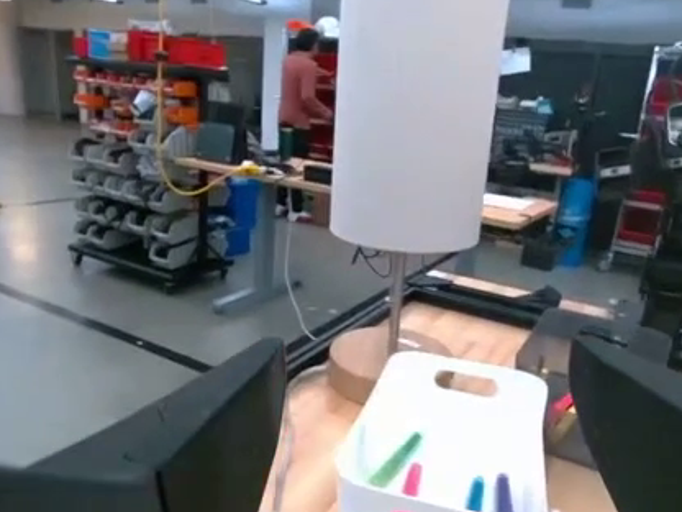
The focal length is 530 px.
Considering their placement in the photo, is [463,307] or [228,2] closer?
[463,307]

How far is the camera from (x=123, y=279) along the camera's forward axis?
133.97 inches

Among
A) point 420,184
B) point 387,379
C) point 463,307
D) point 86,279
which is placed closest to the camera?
point 387,379

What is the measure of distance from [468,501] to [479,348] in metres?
0.318

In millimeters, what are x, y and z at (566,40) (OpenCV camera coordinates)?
(2039, -1948, 4678)

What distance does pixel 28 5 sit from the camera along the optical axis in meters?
5.438

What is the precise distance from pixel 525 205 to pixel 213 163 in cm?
158.1

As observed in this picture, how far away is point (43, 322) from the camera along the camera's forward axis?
275.0 cm

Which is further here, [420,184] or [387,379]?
[420,184]

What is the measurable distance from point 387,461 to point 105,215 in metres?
3.310

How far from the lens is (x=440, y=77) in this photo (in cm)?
47.0

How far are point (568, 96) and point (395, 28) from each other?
4814 millimetres

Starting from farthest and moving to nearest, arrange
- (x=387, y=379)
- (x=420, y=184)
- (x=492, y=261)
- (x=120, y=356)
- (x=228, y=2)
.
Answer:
(x=228, y=2)
(x=492, y=261)
(x=120, y=356)
(x=420, y=184)
(x=387, y=379)

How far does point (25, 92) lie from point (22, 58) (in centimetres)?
32.9

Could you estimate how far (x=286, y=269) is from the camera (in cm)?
357.1

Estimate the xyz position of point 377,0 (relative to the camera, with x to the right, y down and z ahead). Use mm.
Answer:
(32, -215, 451)

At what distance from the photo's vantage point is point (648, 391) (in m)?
0.076

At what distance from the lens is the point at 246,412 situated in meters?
0.083

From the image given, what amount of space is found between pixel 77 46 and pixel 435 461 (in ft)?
11.416

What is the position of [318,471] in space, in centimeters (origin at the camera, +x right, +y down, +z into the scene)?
(-1.8, 18.3, 44.7)

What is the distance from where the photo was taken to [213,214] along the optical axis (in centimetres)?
347.7

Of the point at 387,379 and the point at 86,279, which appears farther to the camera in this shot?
the point at 86,279

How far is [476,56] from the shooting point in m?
0.475
